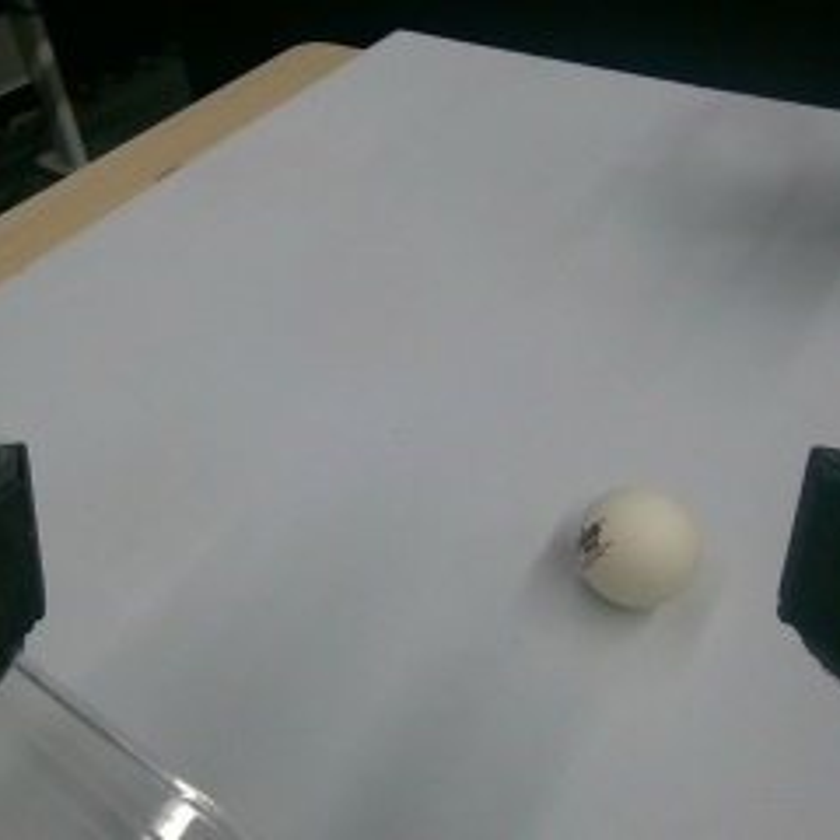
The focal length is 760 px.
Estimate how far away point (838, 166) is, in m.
0.461
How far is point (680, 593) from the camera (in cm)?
26.7
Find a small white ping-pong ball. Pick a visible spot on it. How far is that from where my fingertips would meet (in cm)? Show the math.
Where the fingertips would meet: pixel (407, 470), depth ≈ 11.4 cm
Small white ping-pong ball: pixel (638, 551), depth ≈ 23.9 cm
Ahead = object depth - fingertip depth = 23.9 - 11.4 = 12.5 cm
Right of the fingertips ≈ 8.3 cm
Down from the fingertips ≈ 3.4 cm
Distance = sqrt(ahead^2 + right^2 + down^2) = sqrt(12.5^2 + 8.3^2 + 3.4^2) = 15.4 cm
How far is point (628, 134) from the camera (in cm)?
50.1
